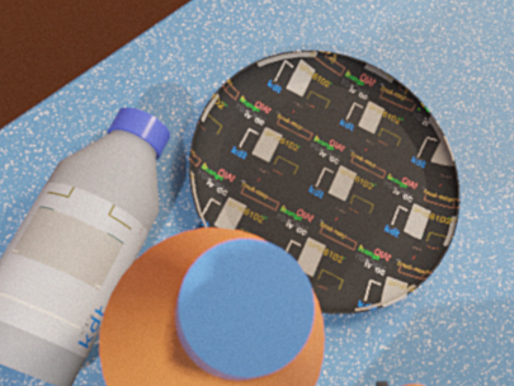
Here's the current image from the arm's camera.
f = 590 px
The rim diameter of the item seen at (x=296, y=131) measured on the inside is 16 cm.
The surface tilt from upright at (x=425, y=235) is 69 deg.
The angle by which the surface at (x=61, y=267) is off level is 8 deg.
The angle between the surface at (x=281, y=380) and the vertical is 29 deg.
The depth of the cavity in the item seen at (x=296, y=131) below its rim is 1 cm.
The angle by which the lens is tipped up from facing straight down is 22 deg.
